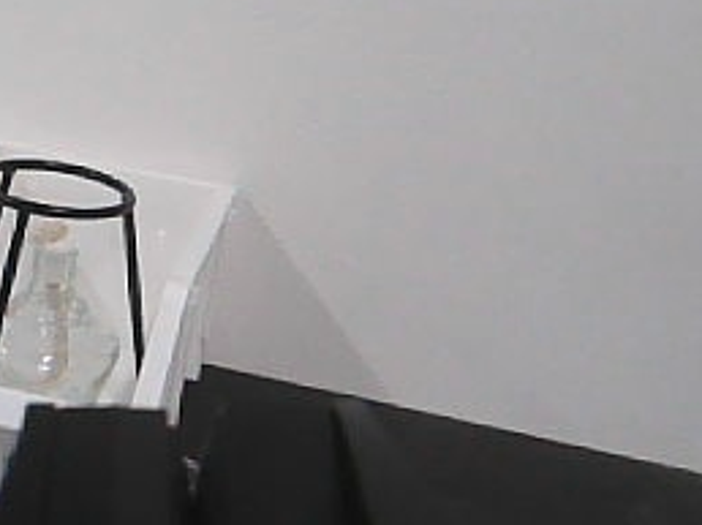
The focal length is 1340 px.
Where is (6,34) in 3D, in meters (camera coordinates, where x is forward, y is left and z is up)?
(0.756, 0.199, 0.132)

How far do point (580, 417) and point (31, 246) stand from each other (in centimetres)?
34.4

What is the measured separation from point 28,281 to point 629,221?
0.338 metres

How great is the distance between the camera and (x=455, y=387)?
2.665 ft

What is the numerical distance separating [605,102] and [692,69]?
48mm

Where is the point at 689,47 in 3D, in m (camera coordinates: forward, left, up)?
(0.748, -0.181, 0.117)

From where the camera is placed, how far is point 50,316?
66.0cm

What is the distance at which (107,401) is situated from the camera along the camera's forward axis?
68.0 cm

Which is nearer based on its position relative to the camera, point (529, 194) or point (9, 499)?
point (9, 499)

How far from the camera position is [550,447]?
809 mm

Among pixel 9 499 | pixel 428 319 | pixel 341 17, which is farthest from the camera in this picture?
pixel 428 319

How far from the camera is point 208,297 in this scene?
0.775 m

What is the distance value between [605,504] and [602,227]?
0.150 m

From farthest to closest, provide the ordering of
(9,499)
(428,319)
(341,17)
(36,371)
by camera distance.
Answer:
(428,319), (341,17), (36,371), (9,499)

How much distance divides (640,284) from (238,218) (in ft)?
0.753

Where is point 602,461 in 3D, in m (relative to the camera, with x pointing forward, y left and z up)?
(0.803, -0.140, -0.111)

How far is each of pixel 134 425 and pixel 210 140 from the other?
67.2 cm

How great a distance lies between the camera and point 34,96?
767 millimetres

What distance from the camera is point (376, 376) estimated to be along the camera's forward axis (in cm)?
81.2

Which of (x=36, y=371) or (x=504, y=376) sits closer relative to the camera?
(x=36, y=371)

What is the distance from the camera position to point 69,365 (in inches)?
26.76

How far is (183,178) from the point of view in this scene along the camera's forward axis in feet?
2.553

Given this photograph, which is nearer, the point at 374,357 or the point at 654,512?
the point at 654,512
